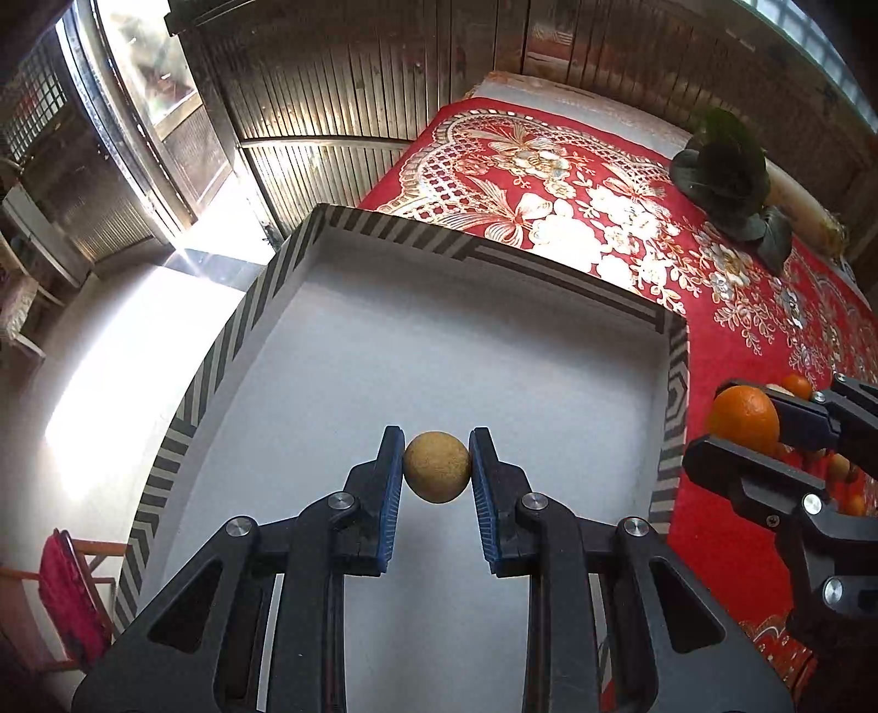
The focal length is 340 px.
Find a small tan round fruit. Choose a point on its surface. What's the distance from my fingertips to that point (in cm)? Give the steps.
Where the fingertips would meet: pixel (434, 446), depth ≈ 13.1 cm
Small tan round fruit: pixel (434, 459), depth ≈ 10.5 cm
Forward = object depth − fingertip depth = 10.5 − 13.1 = -2.6 cm
Right of the fingertips ≈ 0.0 cm
Down from the fingertips ≈ -0.3 cm
Straight-line distance = √(forward² + right² + down²) = √((-2.6)² + 0.0² + (-0.3)²) = 2.6 cm
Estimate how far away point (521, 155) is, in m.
0.258
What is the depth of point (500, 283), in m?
0.183
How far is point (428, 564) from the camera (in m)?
0.133
